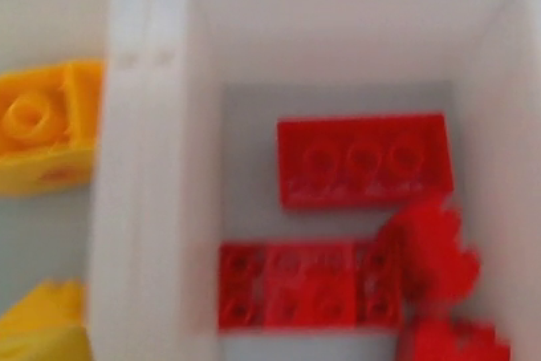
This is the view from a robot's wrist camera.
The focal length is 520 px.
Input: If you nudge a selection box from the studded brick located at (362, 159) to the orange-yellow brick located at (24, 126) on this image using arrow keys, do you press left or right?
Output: left
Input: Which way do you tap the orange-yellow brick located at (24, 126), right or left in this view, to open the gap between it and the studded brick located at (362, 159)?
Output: left
